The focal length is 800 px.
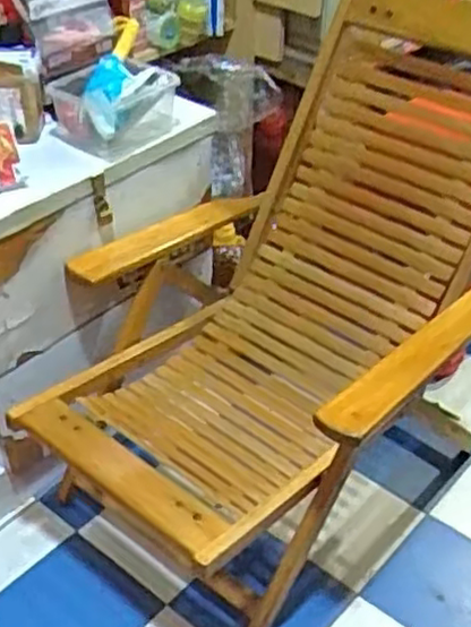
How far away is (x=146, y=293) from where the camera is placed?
1437 mm

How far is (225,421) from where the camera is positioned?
1.481 meters

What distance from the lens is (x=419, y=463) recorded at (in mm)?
1643

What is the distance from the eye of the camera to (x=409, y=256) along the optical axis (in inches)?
60.49

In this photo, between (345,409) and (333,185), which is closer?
(345,409)

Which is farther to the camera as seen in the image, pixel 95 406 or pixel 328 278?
pixel 328 278

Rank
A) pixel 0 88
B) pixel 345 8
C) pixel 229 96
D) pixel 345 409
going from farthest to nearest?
pixel 229 96 > pixel 345 8 > pixel 0 88 > pixel 345 409

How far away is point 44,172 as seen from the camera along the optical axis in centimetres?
129.8

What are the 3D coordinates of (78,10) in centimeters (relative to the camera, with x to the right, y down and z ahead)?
(-27.0, -51.7, 143.6)

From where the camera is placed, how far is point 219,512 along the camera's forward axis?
1165 mm

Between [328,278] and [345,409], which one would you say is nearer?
[345,409]

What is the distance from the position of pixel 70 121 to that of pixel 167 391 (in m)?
0.513

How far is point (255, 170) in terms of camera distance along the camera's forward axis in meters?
1.789

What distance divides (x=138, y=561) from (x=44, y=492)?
8.98 inches

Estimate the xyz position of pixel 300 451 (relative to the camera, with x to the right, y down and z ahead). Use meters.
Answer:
(0.111, 0.234, 1.346)

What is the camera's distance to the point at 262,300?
5.176 feet

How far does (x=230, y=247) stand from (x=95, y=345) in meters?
0.399

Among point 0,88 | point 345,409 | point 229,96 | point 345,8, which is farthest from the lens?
point 229,96

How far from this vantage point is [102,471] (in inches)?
48.74

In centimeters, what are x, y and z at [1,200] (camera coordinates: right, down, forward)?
(-35.9, -17.1, 124.9)

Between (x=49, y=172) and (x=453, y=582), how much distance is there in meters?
1.015

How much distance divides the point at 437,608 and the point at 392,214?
74.2 centimetres

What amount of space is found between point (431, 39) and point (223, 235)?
54.2 centimetres
